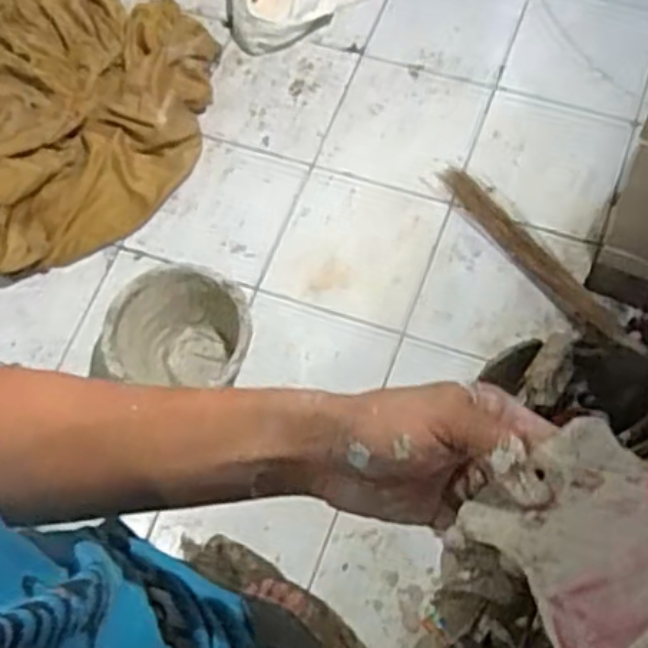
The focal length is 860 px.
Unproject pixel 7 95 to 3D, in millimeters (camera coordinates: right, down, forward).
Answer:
(-661, -479, 1861)

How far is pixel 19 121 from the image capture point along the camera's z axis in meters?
1.834

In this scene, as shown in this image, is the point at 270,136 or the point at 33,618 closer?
the point at 33,618

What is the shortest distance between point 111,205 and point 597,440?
1473mm

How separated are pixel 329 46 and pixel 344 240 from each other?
0.469 metres

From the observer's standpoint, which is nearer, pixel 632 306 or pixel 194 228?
pixel 632 306

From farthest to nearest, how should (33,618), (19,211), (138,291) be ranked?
(19,211) > (138,291) > (33,618)

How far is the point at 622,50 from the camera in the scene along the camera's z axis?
1811 mm

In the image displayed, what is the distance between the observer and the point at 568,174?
168.6cm

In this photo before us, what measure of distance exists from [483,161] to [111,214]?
2.472 feet

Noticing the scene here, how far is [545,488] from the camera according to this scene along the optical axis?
1.372 feet

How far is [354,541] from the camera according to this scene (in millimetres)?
1468

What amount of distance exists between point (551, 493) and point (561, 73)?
1.567 meters

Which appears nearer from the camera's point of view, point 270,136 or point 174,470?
point 174,470

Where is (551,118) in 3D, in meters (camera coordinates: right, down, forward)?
(0.465, -0.419, 1.752)

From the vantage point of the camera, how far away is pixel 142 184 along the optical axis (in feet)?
5.853

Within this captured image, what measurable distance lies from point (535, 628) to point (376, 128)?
1.074 m

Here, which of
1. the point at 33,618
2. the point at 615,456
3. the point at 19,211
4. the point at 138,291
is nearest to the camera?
the point at 33,618

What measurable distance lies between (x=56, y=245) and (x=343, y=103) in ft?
2.160

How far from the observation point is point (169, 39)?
1890mm

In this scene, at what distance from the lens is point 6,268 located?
1.707 m

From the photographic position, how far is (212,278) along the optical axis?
1.530 m

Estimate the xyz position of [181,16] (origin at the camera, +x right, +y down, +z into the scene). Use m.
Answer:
(-0.308, -0.667, 1.913)
